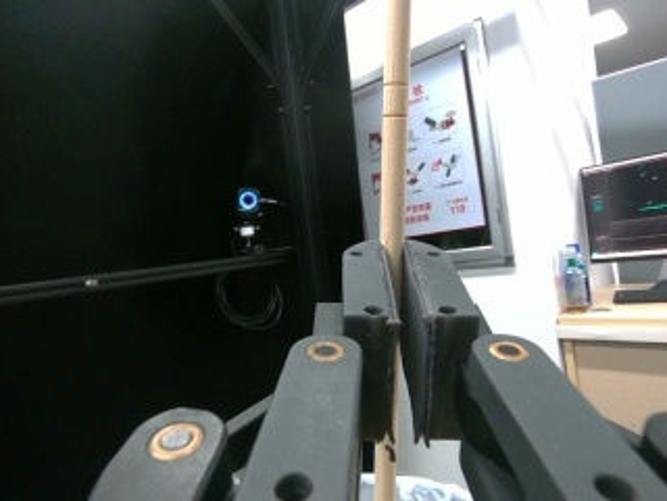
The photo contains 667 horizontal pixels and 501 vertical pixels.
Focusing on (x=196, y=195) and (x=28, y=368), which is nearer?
(x=28, y=368)

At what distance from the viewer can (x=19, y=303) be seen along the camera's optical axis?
1.10 metres

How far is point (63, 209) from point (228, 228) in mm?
477

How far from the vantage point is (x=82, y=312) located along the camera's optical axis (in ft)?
3.93

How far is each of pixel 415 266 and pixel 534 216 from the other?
1.40 metres

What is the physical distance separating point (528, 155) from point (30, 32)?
1383mm

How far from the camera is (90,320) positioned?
121.1 cm

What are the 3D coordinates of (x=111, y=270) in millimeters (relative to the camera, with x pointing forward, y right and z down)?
(1245, -596, 54)

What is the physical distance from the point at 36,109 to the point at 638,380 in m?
1.75

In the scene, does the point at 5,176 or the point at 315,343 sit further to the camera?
the point at 5,176

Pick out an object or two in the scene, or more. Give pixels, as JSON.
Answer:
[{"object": "stick", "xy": [392, 136]}]

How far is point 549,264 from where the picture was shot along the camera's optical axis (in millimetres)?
1350

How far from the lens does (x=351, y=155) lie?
1521 millimetres

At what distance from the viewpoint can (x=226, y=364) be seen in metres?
1.49

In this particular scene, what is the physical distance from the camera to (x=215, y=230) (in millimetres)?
1476

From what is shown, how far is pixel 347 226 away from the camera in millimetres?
1564

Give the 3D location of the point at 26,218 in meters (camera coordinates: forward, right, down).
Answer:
(1.120, -0.740, -0.078)

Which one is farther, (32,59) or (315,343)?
(32,59)
